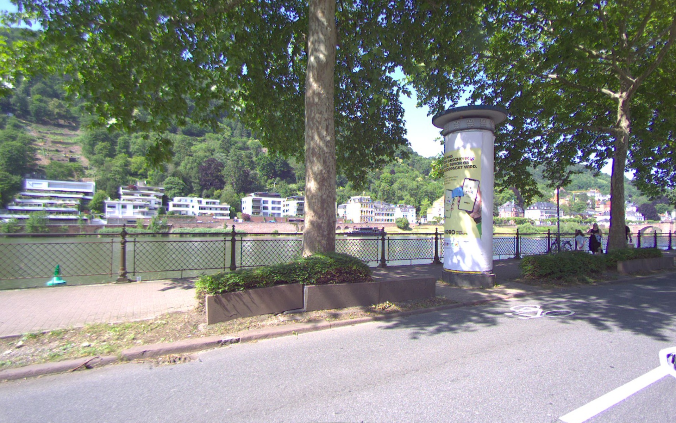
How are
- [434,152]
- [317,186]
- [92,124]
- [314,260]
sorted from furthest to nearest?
[434,152]
[92,124]
[317,186]
[314,260]

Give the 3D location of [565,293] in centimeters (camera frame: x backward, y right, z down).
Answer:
(-785, 509, 173)

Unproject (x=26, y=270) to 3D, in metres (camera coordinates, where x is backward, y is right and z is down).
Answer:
(-7.22, -6.53, 1.13)

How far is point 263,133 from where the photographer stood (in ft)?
39.1

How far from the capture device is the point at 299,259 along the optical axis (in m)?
5.96

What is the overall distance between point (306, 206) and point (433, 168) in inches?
582

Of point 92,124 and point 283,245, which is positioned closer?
point 92,124

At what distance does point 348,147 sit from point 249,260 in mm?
6055

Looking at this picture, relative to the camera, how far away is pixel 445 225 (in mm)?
8969

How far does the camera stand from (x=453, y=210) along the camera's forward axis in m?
8.76

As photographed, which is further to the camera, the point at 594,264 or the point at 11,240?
the point at 594,264

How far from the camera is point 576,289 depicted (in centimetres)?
834

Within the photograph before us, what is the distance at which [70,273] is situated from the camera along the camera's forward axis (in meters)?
7.48

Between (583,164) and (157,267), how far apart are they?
26484mm

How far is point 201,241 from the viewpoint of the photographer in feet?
29.0

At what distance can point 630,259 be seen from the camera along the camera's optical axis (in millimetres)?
12201

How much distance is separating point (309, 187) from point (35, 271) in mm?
5981

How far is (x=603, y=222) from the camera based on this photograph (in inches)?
540

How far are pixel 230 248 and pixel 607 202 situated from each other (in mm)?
14312

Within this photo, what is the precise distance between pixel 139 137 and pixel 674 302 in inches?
449

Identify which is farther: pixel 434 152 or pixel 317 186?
pixel 434 152

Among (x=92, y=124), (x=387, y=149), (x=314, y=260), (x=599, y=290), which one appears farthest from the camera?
(x=387, y=149)

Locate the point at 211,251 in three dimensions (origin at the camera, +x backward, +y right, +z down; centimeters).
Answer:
(-903, -337, 93)
